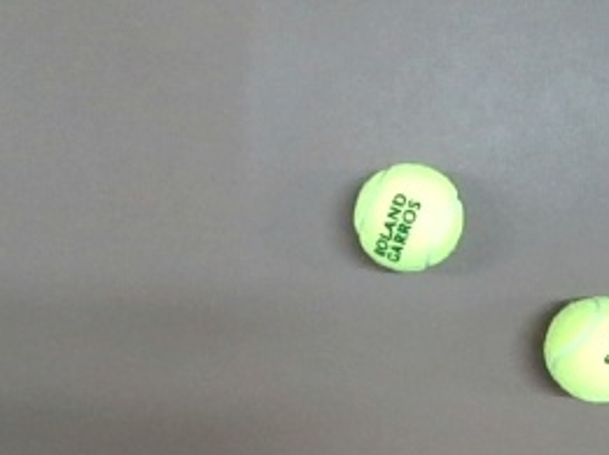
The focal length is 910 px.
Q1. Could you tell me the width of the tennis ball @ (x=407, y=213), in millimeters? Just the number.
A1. 66

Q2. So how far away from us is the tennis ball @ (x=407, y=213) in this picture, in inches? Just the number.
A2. 21.5

